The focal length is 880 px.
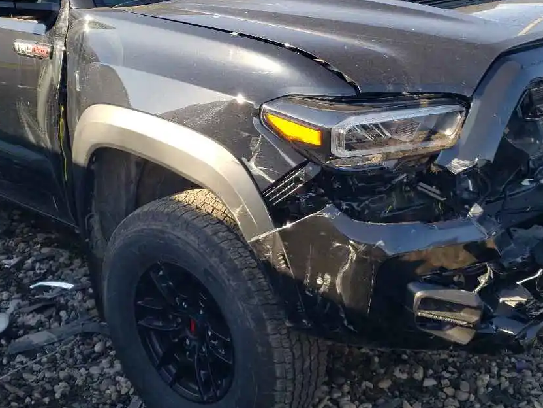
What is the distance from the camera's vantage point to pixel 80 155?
3.19m

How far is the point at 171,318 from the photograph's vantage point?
10.00ft

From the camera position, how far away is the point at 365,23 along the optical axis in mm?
2761

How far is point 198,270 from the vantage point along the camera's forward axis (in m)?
2.71

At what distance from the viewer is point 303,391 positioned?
275 centimetres

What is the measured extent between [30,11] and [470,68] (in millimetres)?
1780

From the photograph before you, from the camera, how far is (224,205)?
2.71 m

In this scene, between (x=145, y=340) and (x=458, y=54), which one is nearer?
(x=458, y=54)

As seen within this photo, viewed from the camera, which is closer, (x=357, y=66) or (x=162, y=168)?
(x=357, y=66)

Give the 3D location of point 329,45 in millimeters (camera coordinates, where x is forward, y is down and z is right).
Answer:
(2624, -477, 176)

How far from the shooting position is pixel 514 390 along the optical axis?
132 inches

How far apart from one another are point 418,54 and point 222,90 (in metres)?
0.59

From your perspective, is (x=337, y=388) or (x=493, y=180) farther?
(x=337, y=388)

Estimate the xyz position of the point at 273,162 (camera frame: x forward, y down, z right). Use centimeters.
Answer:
(248, -12, 1)

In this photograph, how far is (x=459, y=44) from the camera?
101 inches

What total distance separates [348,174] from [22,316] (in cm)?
223

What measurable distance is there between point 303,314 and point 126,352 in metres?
0.90

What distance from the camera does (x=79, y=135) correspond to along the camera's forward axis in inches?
124

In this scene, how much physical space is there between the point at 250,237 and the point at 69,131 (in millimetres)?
1056

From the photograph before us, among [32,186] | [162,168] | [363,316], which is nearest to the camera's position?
[363,316]

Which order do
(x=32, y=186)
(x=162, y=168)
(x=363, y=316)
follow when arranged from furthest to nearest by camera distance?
(x=32, y=186), (x=162, y=168), (x=363, y=316)

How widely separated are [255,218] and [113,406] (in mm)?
1221

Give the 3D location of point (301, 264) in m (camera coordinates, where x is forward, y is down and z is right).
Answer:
(2.47, 0.17, 0.08)
